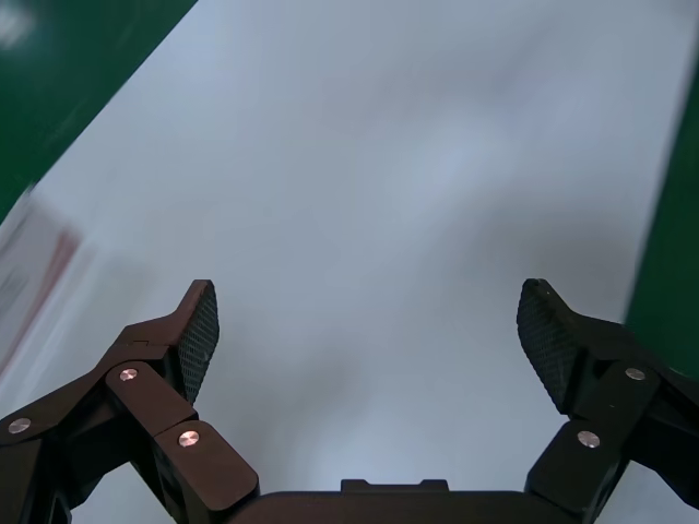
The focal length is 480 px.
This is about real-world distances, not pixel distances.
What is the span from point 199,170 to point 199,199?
34mm

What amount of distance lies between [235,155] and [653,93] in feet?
1.713

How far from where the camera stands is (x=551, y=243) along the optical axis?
51.3 centimetres

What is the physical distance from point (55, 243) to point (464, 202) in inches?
15.80

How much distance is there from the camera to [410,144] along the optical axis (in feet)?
1.743

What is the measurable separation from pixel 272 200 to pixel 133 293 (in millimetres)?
162

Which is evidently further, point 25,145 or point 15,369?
point 25,145

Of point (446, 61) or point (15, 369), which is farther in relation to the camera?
point (446, 61)

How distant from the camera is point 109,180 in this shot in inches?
18.80

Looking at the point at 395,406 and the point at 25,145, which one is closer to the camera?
the point at 395,406

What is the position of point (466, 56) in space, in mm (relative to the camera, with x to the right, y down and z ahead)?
(143, -251, 587)

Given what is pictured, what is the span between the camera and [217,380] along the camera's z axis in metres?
0.421

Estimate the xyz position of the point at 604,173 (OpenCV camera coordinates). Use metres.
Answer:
(0.292, -0.102, 0.557)

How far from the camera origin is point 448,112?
0.554m

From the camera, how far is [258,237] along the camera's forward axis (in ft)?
1.544

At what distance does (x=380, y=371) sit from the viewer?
44.4 cm

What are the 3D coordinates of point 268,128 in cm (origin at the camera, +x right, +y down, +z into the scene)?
(-9.0, -14.7, 51.9)

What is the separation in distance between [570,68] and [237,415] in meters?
0.563

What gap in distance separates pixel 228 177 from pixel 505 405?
1.174ft

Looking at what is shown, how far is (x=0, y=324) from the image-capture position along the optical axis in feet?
1.216

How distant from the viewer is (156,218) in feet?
1.519
